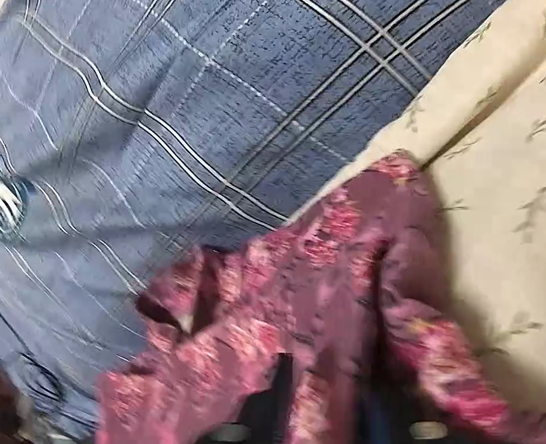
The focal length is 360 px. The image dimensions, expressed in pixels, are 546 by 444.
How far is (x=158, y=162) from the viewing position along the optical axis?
262mm

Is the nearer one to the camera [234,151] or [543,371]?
[543,371]

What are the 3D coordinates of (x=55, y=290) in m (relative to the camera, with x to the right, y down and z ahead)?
(-0.272, 0.074, 0.379)

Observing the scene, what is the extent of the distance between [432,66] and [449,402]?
7.02 inches

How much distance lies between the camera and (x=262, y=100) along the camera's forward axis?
0.219 meters

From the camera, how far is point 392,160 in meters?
0.173

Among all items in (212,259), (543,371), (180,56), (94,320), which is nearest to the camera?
(543,371)

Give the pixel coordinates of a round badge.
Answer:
[4, 205]

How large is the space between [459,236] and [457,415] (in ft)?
0.234

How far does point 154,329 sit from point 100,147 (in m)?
0.171

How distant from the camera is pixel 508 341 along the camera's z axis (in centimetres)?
8.4

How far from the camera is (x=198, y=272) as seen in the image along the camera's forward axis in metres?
0.281

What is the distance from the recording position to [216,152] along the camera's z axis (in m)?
0.243

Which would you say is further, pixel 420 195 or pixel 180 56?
pixel 180 56

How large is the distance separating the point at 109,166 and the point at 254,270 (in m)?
0.154

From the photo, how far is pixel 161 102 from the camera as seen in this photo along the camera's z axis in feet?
0.788

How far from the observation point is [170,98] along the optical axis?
23.7 centimetres

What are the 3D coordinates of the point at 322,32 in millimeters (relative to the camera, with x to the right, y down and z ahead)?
(25, -111, 187)
